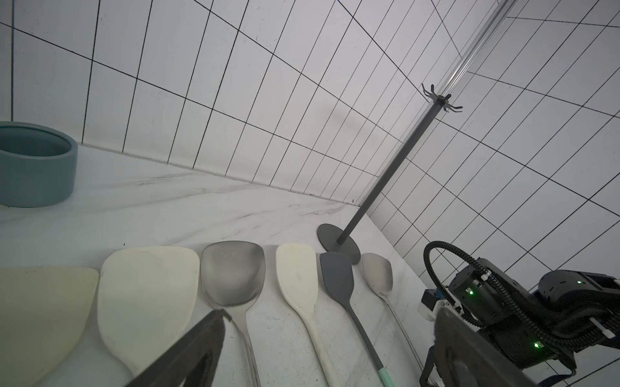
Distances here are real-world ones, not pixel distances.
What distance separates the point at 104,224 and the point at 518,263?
887mm

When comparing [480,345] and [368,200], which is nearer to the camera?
[480,345]

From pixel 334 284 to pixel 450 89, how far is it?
75.1cm

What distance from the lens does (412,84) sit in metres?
0.74

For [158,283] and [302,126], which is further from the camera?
[302,126]

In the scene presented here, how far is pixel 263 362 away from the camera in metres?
0.28

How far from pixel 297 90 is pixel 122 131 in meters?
0.38

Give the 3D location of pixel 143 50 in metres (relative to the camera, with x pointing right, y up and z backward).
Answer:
(-0.310, 0.236, -0.380)

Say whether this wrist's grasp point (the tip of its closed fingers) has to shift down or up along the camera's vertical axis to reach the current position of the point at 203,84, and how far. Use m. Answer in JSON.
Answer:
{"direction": "up", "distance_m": 0.264}

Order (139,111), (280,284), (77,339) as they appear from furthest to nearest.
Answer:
1. (139,111)
2. (280,284)
3. (77,339)

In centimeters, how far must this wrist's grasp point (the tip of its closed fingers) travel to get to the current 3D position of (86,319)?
24.8

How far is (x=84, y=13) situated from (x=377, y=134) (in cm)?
73.6

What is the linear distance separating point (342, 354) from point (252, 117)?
1.653 feet

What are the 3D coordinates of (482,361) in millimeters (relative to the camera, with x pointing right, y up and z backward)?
(49, -48, -66)

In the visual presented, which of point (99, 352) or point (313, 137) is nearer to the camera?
point (99, 352)

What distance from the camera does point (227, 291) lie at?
11.88 inches

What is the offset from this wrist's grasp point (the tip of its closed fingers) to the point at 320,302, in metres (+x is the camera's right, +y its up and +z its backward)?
(0.000, -0.139, -0.311)

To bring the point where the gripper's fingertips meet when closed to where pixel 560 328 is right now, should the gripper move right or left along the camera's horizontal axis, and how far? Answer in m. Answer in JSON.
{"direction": "right", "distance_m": 0.279}

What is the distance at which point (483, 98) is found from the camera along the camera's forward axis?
69.8 cm

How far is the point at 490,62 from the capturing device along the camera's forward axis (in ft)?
2.28

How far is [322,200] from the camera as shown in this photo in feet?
2.51

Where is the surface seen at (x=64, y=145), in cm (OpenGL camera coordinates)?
(-33.4, 6.0, -28.3)

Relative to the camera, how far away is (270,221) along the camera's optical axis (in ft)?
1.67

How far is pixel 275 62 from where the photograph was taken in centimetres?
49.5

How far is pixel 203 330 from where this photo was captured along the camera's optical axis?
0.264 feet

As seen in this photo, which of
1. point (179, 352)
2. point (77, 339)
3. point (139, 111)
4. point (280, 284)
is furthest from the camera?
point (139, 111)

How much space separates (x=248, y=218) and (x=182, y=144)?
0.732 feet
